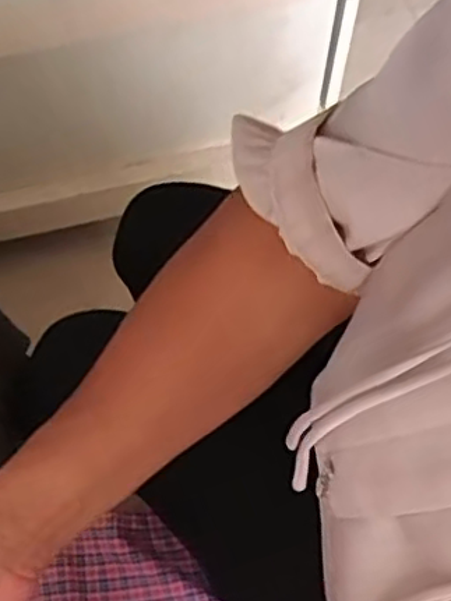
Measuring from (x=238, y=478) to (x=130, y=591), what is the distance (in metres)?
0.104

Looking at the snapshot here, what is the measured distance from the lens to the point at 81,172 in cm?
96.3

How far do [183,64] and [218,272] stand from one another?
0.542m

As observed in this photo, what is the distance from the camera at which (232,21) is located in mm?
817

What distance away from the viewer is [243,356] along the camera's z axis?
1.246ft

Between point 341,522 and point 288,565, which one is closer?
point 341,522

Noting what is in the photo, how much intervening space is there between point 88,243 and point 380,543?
32.59 inches

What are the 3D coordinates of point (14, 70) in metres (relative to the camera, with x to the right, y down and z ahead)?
(-0.211, -0.227, 0.800)

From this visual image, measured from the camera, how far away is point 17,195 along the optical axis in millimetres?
974

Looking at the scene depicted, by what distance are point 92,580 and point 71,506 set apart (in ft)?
0.494

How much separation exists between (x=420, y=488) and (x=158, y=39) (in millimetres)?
647

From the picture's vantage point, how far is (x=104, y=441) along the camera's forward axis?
0.371 metres

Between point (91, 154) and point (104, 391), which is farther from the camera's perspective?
point (91, 154)

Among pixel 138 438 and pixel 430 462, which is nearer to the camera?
pixel 430 462

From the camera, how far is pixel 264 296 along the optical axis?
1.204 feet

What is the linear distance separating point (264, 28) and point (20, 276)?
0.434m

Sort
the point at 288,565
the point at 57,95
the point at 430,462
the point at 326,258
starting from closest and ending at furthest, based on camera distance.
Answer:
the point at 430,462 < the point at 326,258 < the point at 288,565 < the point at 57,95

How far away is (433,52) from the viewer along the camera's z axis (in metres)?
0.299

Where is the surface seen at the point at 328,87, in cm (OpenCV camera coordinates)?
(12.2, -25.0, 96.4)

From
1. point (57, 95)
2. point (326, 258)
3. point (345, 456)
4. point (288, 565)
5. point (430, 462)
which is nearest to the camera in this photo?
point (430, 462)

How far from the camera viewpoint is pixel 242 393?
15.63 inches

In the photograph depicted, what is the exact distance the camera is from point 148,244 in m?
0.641

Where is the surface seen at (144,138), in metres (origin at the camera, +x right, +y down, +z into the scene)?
(-0.097, -0.189, 0.946)
